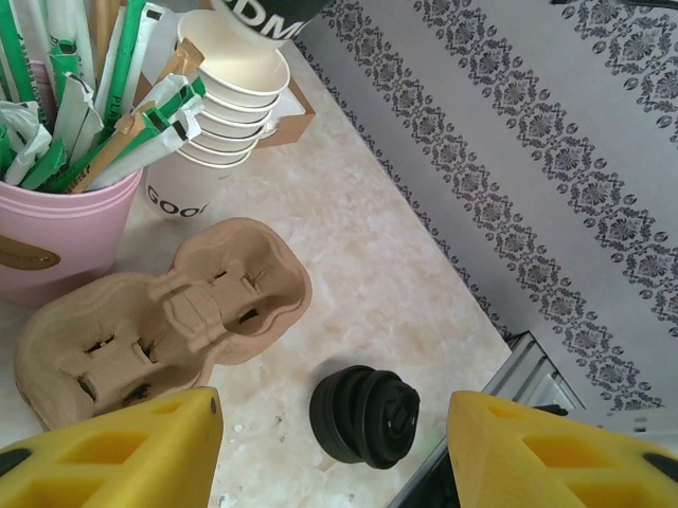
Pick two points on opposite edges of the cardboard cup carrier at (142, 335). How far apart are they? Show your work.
Physical size ≈ 21.3 cm
Endpoints: (21, 393), (300, 262)
Size in the image = sqrt((300 - 21)^2 + (393 - 262)^2) = 308 px
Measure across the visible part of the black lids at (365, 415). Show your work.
Physical size ≈ 10.6 cm
Endpoints: (309, 405), (416, 425)
Size in the image = sqrt((416 - 309)^2 + (425 - 405)^2) = 109 px
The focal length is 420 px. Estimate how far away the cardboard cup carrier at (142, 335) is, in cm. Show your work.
Distance from the camera = focal length * physical size / size in the image = 420 * 21.3 / 308 = 29.0 cm
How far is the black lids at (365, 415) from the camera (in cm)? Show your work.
Distance from the camera = focal length * physical size / size in the image = 420 * 10.6 / 109 = 40.8 cm
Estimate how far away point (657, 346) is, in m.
0.564
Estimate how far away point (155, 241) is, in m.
0.412
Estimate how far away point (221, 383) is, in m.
0.379
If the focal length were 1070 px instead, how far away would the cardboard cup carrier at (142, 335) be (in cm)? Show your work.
Distance from the camera = focal length * physical size / size in the image = 1070 * 21.3 / 308 = 74.0 cm
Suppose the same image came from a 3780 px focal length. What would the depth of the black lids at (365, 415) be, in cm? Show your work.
Distance from the camera = focal length * physical size / size in the image = 3780 * 10.6 / 109 = 367.6 cm
